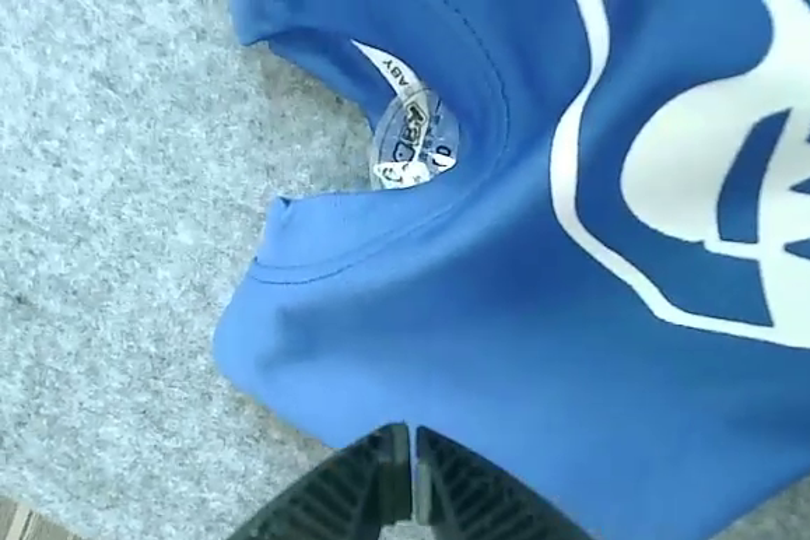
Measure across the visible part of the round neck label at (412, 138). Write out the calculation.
Actual span ≈ 2.4 cm
Endpoints: (374, 138), (458, 138)
Span in the image = 458 - 374 = 84 px
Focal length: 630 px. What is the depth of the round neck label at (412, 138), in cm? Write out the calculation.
Depth = focal length × actual span / span in the image = 630 × 2.4 / 84 = 18.0 cm
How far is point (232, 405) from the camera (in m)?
0.223
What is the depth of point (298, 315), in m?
0.169
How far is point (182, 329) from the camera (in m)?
0.218
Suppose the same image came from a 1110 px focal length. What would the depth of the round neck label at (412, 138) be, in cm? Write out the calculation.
Depth = focal length × actual span / span in the image = 1110 × 2.4 / 84 = 31.7 cm
